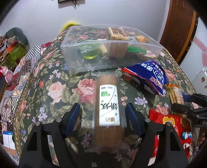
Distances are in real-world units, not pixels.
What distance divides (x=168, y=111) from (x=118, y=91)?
0.126m

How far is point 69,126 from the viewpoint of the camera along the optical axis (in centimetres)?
6.5

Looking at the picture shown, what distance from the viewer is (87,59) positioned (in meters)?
0.148

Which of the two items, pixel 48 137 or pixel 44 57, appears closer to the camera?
pixel 48 137

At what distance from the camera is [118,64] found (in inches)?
7.29

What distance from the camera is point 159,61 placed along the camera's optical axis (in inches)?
9.13

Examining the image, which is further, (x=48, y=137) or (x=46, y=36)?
(x=46, y=36)

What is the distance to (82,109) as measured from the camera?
0.129 metres

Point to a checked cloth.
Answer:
(34,51)

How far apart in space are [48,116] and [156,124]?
6.55 inches

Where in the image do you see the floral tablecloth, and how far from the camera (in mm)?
[54, 90], 144 mm

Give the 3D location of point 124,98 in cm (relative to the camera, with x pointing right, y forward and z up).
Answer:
(3.7, 13.9, -2.7)

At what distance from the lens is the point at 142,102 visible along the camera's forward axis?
5.24 inches

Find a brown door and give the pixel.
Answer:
(179, 28)

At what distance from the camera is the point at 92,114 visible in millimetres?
124

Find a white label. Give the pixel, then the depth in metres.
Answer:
(108, 103), 0.101 metres

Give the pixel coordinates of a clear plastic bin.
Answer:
[90, 64]

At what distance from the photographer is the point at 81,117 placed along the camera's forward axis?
0.393 ft

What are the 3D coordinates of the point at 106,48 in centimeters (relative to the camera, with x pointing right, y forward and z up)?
(0.4, 13.8, 6.4)

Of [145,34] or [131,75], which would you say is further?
[145,34]

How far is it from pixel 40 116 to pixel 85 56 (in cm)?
14.6

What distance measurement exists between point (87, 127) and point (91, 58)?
125 millimetres
